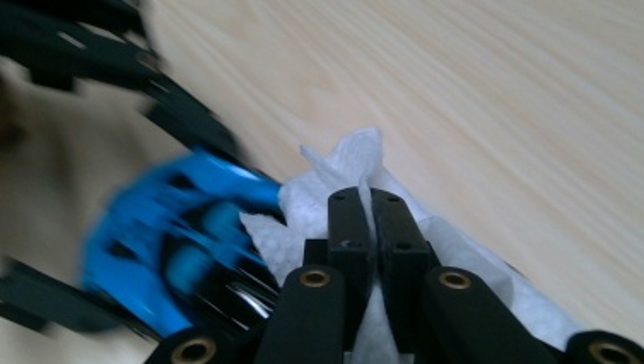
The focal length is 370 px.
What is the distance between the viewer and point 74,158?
0.172m

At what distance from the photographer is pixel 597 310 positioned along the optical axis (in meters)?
0.132

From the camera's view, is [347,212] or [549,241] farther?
[549,241]

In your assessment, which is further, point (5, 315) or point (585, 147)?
point (585, 147)

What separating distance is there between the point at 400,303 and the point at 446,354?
17mm

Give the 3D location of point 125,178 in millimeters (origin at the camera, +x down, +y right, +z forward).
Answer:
(-1, -87, 165)

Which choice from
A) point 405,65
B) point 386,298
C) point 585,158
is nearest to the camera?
point 386,298

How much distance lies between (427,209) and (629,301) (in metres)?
0.079

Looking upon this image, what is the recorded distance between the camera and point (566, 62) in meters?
0.201

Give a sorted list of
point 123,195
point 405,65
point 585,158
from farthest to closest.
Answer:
1. point 405,65
2. point 585,158
3. point 123,195

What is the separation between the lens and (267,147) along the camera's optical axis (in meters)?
0.174

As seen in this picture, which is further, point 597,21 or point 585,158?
point 597,21

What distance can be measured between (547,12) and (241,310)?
0.244 m

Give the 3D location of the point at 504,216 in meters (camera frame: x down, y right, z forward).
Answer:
(0.014, 0.076, 0.152)

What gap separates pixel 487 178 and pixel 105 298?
0.154 metres

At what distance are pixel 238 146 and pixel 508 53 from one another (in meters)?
0.159

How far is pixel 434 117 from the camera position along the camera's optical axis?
0.597ft

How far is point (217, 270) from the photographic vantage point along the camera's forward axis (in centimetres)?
12.0

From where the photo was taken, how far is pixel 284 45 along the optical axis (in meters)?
0.212

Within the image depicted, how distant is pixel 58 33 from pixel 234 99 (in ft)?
0.276

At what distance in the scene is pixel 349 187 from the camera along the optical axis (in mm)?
107

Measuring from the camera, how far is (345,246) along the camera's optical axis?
0.075 metres

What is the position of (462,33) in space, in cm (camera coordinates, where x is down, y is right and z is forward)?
(-8.6, 8.1, 21.5)
